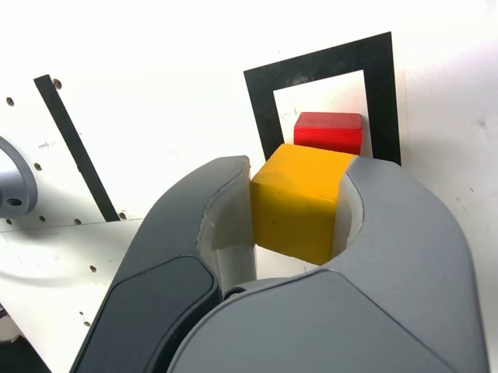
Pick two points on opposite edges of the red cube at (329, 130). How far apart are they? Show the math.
Actual size ≈ 4.0 cm
Edge pixels: (294, 125), (363, 135)
Size in the image = √((363 - 294)² + (135 - 125)²) = 70 px
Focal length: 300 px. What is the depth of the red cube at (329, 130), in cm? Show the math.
Depth = focal length · actual size / size in the image = 300 · 4.0 / 70 = 17.1 cm
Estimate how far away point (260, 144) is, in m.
0.238
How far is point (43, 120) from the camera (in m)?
0.286
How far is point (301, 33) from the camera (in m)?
0.198
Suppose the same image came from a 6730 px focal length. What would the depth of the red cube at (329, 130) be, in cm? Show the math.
Depth = focal length · actual size / size in the image = 6730 · 4.0 / 70 = 384.6 cm
